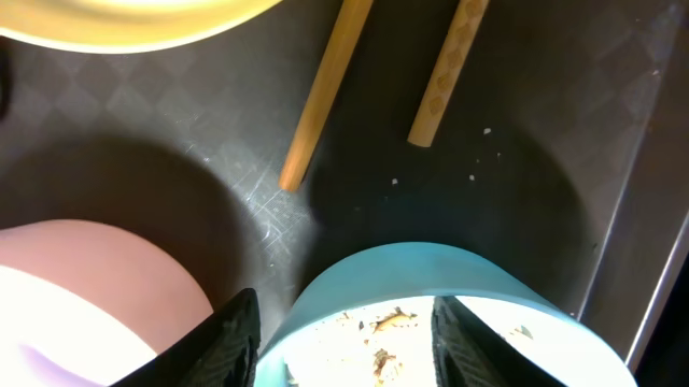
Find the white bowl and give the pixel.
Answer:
(97,290)

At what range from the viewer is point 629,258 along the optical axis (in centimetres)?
12.7

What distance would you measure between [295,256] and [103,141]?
0.259ft

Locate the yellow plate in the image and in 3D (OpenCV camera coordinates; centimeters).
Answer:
(118,16), at (-6.9, -5.5, 10.7)

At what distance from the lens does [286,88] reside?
0.11 m

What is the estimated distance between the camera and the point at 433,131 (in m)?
0.11

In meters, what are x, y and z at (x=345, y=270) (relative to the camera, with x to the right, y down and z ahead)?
(0.001, 0.026, 0.117)

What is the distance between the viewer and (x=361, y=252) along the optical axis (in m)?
0.13

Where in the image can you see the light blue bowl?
(409,268)

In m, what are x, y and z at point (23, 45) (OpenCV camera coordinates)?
(-0.102, -0.047, 0.111)

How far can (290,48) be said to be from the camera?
0.355 feet

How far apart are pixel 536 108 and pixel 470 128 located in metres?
0.02

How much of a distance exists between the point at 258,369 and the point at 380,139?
0.08 meters

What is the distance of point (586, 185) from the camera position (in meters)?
0.12

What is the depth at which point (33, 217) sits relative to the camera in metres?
0.13

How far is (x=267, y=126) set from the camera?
0.383 ft

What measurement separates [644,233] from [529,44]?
0.261 feet

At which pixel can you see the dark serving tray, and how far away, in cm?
(529, 161), 11.7 cm
